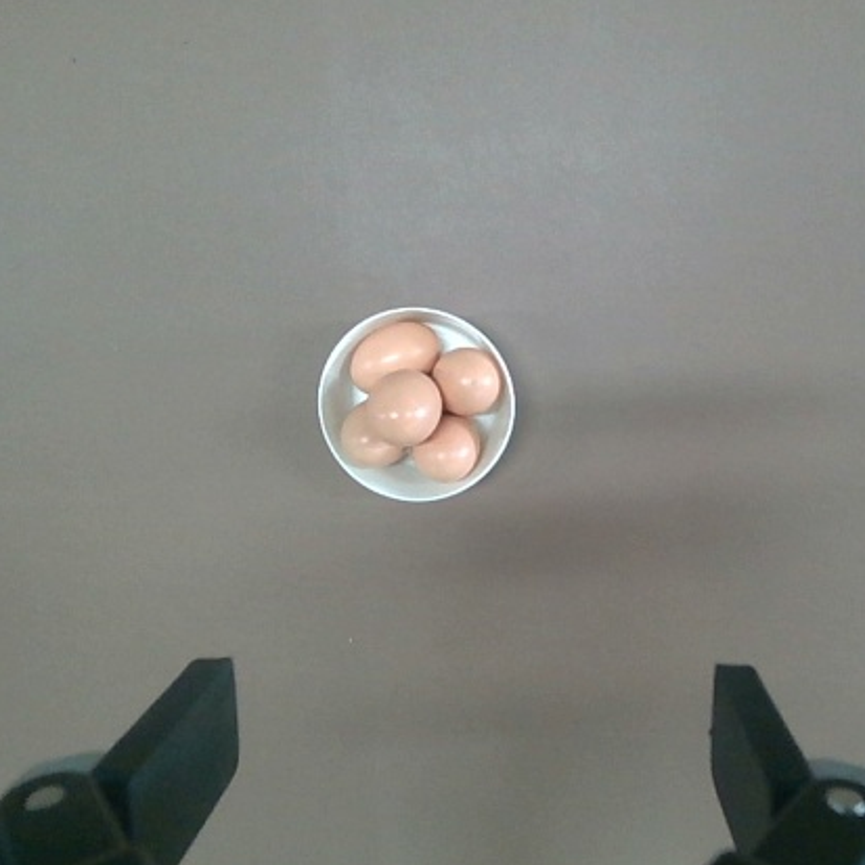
If the gripper moved sideways into the orange-brown egg at pixel (403, 407), which side of the gripper, left or right, would trail behind the contact, as the camera sees it?
Options: left | right
=> right
If the gripper shifted slightly right, as seen from its camera, would its distance to the orange-brown egg at pixel (403, 407) become smaller or larger?
Options: larger | smaller
=> larger
